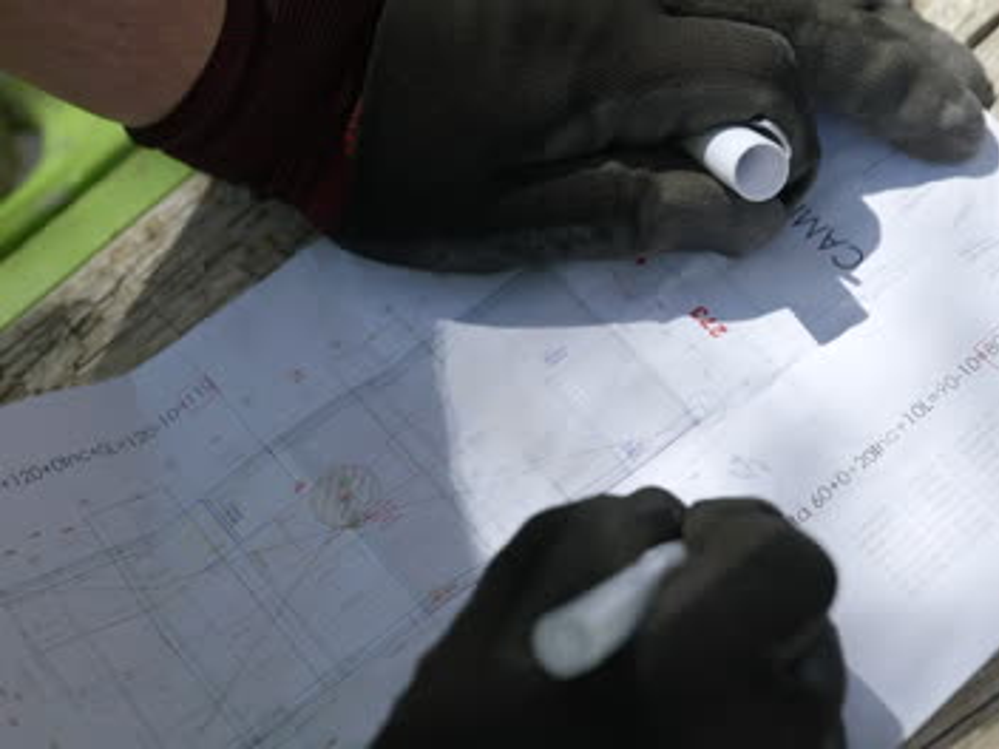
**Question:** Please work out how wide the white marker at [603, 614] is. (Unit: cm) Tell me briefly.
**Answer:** Around 1.9 centimeters across.

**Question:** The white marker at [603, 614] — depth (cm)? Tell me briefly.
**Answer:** About 53.7 centimeters.

